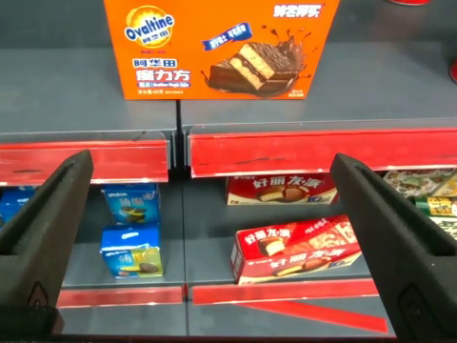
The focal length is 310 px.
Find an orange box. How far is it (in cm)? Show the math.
Position in the image: (205, 49)
Edge pixels: (114, 50), (322, 50)
Size in the image = 322 − 114 = 208 px
Real size ≈ 17.6 cm
Distance = focal length × real size / size in the image = 310 × 17.6 / 208 = 26.2 cm
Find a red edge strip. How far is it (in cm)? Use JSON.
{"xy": [306, 311], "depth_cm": 75.8}
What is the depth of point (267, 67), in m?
0.28
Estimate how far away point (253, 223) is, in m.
0.67
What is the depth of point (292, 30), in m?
0.25
